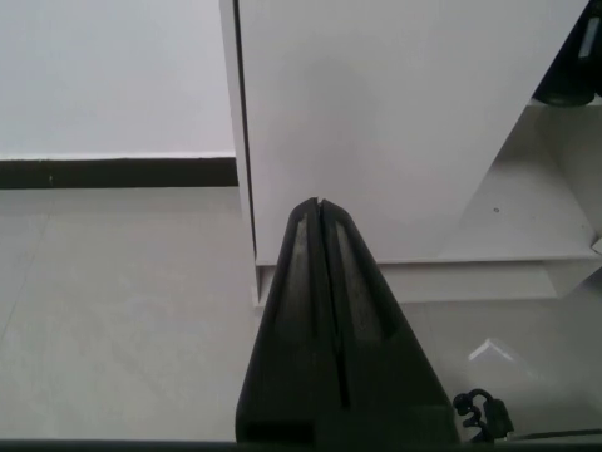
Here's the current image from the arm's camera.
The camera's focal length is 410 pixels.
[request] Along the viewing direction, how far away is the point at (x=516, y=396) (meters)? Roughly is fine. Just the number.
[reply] 0.65
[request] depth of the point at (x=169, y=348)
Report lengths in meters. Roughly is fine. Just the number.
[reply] 0.64
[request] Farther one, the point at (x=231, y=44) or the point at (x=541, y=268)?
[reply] point at (x=541, y=268)
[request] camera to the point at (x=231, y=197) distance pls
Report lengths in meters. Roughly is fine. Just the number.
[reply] 0.81
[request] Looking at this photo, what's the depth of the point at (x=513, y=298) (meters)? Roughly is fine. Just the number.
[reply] 0.73
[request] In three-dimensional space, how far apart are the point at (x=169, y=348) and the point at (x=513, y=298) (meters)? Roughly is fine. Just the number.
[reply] 0.59
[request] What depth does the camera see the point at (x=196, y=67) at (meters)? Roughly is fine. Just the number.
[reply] 0.63
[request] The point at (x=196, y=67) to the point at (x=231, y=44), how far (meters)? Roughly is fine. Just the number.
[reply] 0.36
